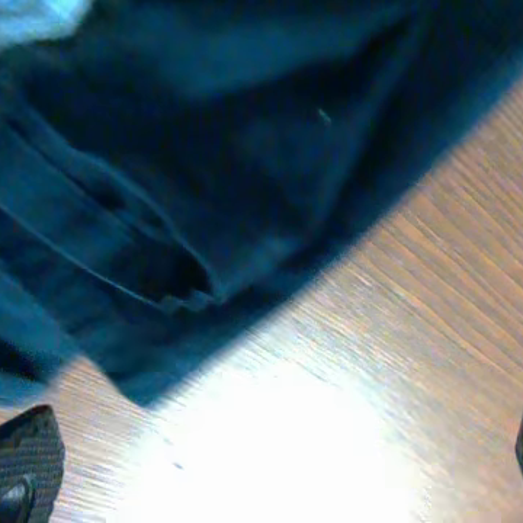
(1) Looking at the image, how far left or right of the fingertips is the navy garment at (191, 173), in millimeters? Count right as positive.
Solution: -22
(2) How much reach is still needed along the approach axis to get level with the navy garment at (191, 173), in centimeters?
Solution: 3.2
